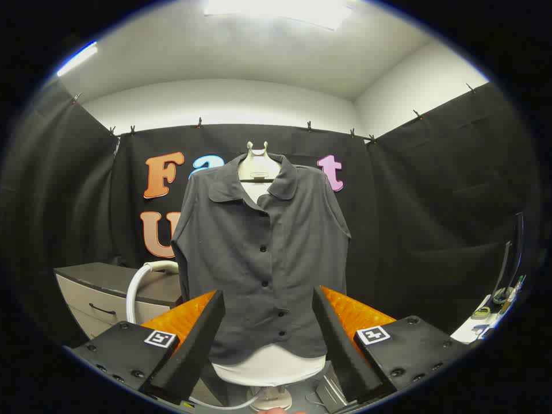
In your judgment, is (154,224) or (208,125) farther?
(208,125)

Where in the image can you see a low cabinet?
[108, 293]

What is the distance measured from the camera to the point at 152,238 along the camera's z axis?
3.588 ft

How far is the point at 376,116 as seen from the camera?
172.0cm

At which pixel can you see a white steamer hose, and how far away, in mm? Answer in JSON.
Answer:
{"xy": [132, 292], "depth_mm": 377}

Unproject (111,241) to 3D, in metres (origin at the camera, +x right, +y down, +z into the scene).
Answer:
(-1.266, 0.292, 1.018)

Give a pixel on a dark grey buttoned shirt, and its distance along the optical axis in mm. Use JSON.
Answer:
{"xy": [264, 253], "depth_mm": 498}

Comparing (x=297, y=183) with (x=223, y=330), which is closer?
(x=223, y=330)

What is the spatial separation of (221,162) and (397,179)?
138.4 centimetres

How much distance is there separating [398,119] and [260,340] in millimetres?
2233

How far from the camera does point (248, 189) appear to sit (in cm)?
56.8

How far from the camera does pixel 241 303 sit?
0.450 meters

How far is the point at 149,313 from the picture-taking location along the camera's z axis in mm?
368

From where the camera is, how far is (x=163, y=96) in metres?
1.402

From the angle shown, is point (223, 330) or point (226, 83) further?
point (226, 83)

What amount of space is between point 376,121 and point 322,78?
89.1 cm

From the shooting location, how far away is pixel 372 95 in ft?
5.673

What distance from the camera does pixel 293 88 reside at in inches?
71.67

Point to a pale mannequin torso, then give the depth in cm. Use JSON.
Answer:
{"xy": [258, 167], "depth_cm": 61.7}

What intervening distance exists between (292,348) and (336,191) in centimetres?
120.3

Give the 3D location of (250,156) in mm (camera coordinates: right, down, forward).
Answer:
(-86, -206, 636)
